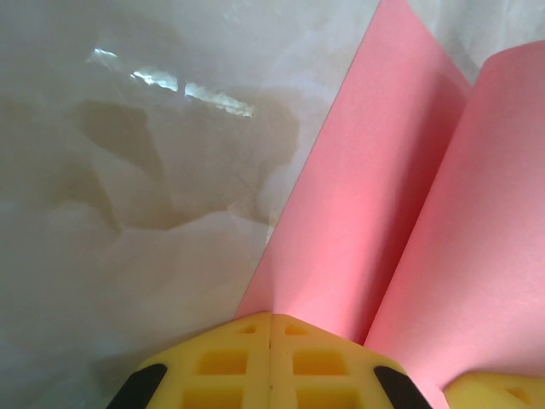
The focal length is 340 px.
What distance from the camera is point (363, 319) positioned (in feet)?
0.40

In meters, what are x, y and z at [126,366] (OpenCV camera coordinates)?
(-0.030, 0.034, 0.072)

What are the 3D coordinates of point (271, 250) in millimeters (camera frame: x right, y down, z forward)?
(1, 10, 81)

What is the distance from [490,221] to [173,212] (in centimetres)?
7.0

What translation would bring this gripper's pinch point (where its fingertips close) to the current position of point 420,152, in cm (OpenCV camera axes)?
(4.4, -5.0, 0.4)

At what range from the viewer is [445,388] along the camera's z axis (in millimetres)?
95

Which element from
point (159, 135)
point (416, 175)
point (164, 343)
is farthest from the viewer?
point (416, 175)

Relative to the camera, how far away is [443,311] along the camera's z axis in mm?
87

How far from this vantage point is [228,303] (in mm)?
82

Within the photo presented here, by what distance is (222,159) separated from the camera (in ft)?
0.20

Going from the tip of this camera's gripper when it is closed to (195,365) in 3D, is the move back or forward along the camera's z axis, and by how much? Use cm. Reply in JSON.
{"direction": "back", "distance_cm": 2.7}

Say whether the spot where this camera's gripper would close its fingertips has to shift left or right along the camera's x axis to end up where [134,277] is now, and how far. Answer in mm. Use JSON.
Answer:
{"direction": "left", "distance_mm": 26}

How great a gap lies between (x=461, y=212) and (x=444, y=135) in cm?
3.2

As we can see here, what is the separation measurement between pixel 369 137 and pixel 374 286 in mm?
57

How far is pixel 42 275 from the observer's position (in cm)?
5.2

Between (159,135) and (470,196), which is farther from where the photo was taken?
(470,196)

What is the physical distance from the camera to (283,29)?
56 millimetres

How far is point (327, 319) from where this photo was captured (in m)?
0.11

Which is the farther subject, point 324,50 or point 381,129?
point 381,129

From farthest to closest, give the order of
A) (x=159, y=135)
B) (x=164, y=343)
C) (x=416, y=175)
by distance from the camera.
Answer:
(x=416, y=175) > (x=164, y=343) > (x=159, y=135)

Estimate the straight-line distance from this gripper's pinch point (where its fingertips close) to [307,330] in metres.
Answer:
0.02

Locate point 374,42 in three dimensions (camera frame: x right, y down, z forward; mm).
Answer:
(22, -35, 70)

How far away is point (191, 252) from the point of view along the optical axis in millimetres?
67

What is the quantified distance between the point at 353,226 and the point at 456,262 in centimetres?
2.7

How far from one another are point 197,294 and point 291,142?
1.52 inches

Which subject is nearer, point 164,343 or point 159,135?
point 159,135

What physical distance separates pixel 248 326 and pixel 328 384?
28 mm
